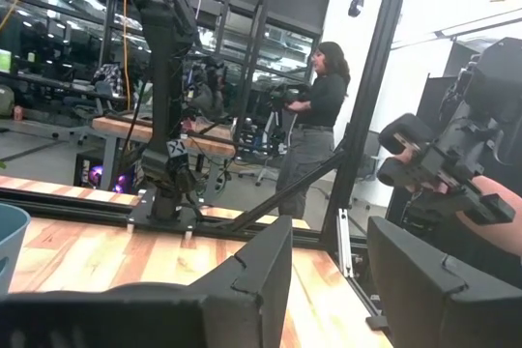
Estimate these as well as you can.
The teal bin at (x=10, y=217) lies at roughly 32.6 cm from the camera.
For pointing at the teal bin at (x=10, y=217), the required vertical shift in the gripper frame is down.
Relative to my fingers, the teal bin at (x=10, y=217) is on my left.
